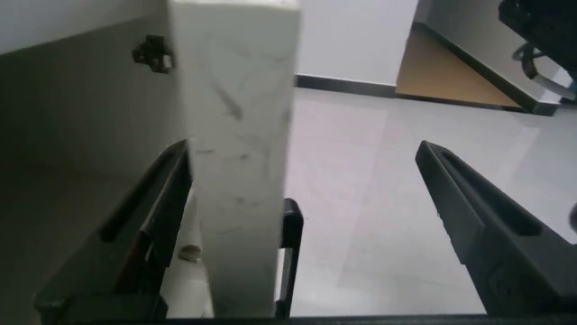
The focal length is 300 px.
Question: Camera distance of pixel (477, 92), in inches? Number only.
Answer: 79.1

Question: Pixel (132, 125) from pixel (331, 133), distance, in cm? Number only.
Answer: 105.9

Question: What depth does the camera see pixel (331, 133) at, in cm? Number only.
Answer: 140.8

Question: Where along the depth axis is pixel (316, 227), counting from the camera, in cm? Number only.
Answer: 91.9

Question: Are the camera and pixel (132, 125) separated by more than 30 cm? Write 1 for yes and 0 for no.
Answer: 1

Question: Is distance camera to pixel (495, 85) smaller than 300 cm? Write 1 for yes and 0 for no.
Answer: 1

